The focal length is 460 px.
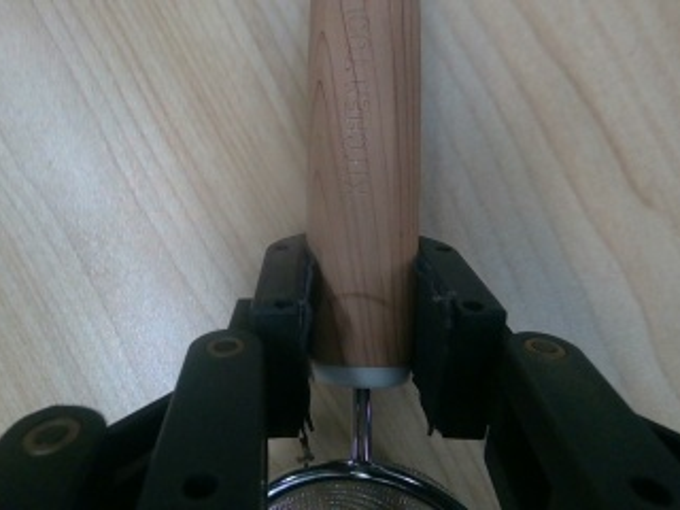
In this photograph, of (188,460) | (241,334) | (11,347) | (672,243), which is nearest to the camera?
(188,460)

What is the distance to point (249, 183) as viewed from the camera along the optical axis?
0.391ft

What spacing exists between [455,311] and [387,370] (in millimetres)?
22

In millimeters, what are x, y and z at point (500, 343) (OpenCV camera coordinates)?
(26, 14, 76)

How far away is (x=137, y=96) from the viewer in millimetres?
115

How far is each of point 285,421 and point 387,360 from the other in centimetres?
2.3

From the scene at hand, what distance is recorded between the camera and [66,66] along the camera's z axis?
113mm

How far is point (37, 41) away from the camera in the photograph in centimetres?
11.2

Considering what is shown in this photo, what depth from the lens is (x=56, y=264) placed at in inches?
4.44

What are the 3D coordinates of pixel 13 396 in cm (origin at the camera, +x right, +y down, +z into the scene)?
(-8.3, 3.6, 11.1)

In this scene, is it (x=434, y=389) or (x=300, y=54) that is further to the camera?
(x=300, y=54)

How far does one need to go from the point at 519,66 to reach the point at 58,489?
0.136 metres

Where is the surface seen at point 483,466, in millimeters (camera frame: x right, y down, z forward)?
(39, 57, 127)

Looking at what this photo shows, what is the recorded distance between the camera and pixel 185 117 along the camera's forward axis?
11.7 centimetres

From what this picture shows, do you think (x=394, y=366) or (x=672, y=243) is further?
(x=672, y=243)

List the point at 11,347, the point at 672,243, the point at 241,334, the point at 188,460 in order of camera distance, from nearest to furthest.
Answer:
the point at 188,460, the point at 241,334, the point at 11,347, the point at 672,243

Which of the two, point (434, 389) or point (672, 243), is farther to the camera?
point (672, 243)

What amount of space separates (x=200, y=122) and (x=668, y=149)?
0.420ft

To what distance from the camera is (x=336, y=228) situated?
90 millimetres

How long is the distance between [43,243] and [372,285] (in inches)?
3.35

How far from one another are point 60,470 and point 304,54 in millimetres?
107

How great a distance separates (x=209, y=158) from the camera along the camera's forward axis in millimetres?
118

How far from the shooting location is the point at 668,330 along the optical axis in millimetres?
133
